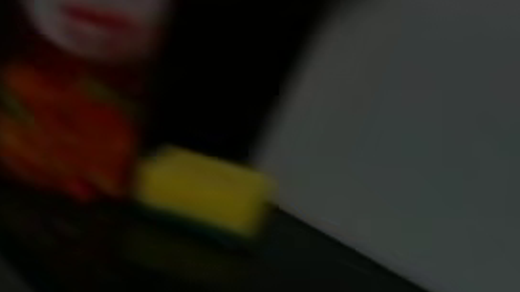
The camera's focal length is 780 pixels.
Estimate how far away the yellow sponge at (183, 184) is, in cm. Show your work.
Physical span ≈ 7.8 cm
Edges: (140, 170), (264, 211)
Span in pixels = √((264 − 140)² + (211 − 170)²) = 131 px
Depth = focal length × physical span / span in pixels = 780 × 7.8 / 131 = 46.4 cm
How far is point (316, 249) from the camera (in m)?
0.502
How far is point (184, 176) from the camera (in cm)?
46.4
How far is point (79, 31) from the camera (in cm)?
42.9
